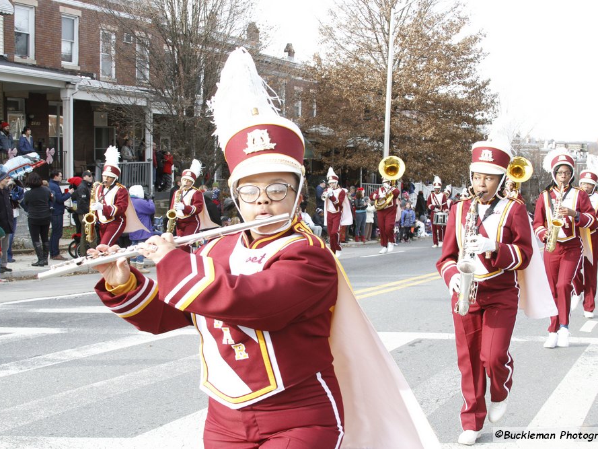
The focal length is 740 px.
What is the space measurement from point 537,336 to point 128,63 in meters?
19.2

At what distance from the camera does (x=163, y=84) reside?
2338 cm

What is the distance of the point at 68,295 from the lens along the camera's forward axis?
1183 cm

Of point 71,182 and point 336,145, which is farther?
point 336,145

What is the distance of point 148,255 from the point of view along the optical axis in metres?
2.54

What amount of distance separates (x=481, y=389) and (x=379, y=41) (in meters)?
30.1

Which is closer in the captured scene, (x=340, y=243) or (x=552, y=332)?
(x=552, y=332)

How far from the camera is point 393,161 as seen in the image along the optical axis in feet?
58.9

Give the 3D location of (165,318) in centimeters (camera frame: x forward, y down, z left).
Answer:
(304, 38, 55)

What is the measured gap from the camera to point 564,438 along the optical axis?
5.50 metres

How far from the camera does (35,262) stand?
50.7 feet

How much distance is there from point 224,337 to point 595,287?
9.00 metres

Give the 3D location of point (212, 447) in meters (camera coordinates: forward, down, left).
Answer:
(2.82, 0.85, 0.33)

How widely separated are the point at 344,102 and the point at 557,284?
84.3 ft

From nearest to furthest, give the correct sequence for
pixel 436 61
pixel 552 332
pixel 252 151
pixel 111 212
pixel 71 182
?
pixel 252 151 → pixel 552 332 → pixel 111 212 → pixel 71 182 → pixel 436 61

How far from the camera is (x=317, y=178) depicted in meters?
36.4

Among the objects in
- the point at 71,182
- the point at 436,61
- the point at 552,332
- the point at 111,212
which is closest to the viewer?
the point at 552,332

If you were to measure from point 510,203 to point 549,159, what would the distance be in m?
3.58

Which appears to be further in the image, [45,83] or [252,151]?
[45,83]

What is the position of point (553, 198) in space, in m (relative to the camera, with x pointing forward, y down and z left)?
(8.62, -0.30, -2.95)

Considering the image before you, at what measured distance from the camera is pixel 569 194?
8913mm

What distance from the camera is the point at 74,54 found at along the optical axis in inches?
1023

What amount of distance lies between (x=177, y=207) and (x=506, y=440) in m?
10.0
